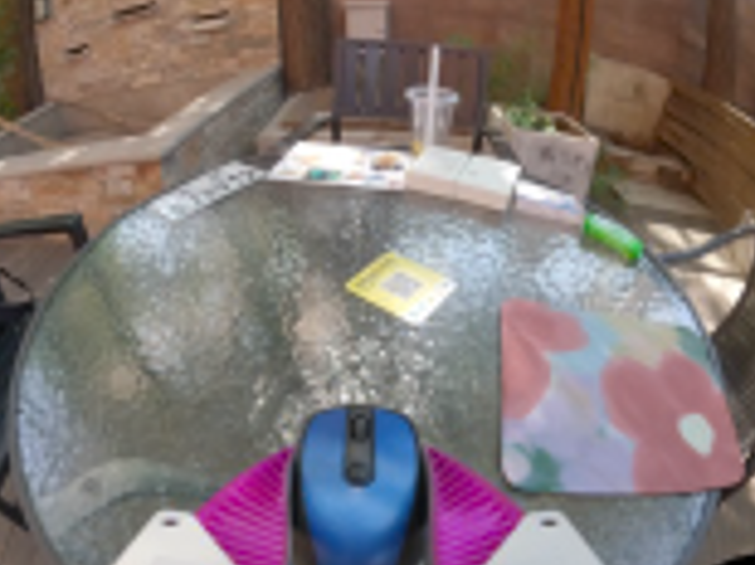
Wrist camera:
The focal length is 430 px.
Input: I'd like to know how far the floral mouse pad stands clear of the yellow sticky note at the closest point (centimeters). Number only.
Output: 5
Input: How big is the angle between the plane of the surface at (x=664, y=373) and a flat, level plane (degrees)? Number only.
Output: 0
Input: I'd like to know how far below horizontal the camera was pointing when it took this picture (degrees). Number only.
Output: 39
